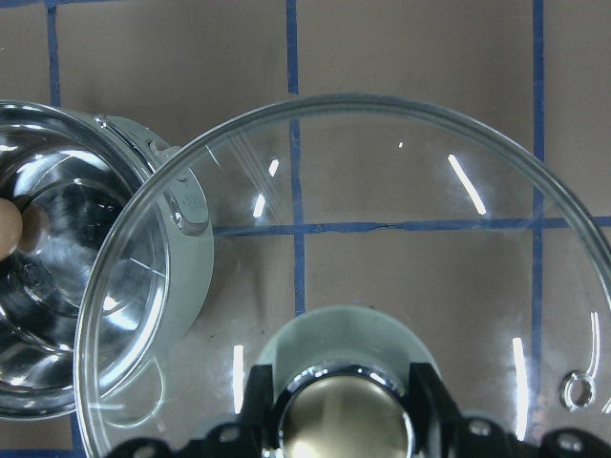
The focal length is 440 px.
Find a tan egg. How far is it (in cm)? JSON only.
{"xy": [11, 223], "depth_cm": 39.4}
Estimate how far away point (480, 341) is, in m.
0.437
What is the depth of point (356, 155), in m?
0.433
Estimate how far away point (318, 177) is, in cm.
43.7
